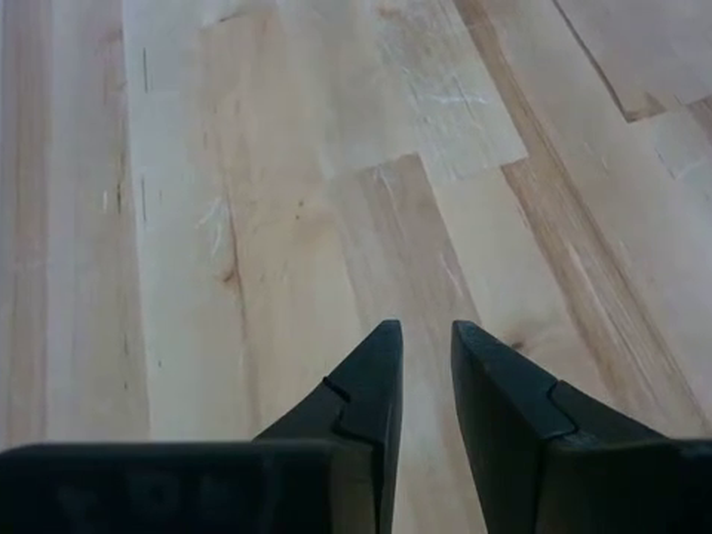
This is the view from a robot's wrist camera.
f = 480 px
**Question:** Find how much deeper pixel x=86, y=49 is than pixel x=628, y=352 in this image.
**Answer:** 0.120 m

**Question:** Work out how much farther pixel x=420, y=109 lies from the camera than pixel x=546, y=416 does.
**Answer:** 0.156 m

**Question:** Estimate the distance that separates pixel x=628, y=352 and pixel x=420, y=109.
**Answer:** 0.134 m

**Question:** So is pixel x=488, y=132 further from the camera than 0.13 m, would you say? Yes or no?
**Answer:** yes

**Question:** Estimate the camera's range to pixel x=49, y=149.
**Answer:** 0.259 m

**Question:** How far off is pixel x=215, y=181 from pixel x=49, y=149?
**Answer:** 0.100 m

